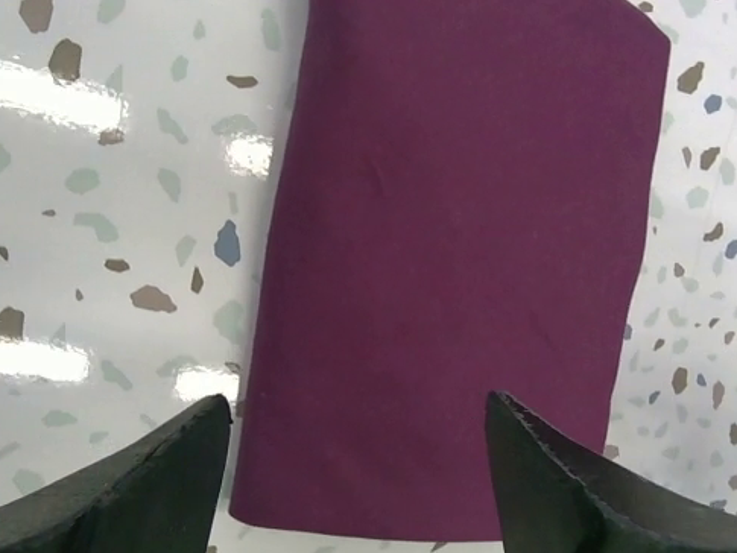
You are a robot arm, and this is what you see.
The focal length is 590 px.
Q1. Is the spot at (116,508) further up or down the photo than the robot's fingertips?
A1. The spot at (116,508) is further down in the photo.

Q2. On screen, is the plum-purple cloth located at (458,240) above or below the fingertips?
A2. The plum-purple cloth located at (458,240) appears above the fingertips in the picture.

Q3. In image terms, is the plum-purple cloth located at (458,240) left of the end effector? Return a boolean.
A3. False

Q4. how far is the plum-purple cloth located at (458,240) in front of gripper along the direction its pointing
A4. 0.129 m more.

